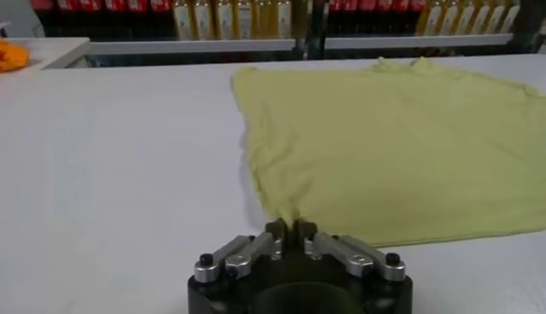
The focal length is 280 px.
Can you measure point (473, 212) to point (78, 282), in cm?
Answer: The distance is about 34 cm.
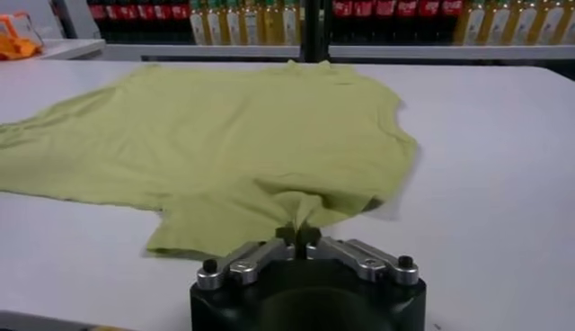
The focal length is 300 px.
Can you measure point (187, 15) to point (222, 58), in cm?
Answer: The distance is about 21 cm.
